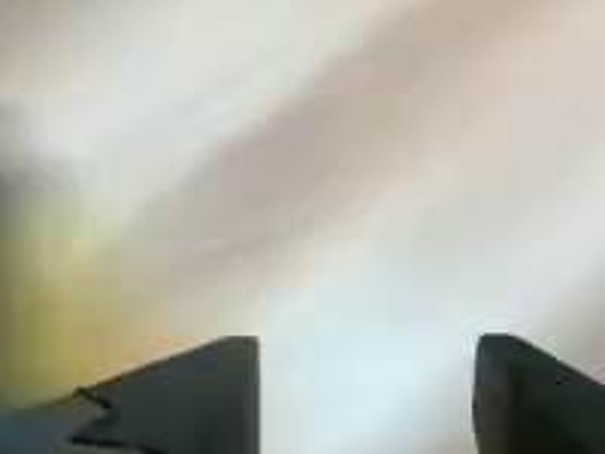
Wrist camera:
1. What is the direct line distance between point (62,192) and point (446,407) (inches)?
About 4.9 in apart.
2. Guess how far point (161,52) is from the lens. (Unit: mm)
About 291 mm from the camera.
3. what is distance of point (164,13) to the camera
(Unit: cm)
The depth is 29.5 cm.
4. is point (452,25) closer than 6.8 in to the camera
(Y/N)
N
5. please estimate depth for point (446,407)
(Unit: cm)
Roughly 25.4 cm from the viewpoint.
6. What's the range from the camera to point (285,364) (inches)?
Roughly 10.3 in from the viewpoint.
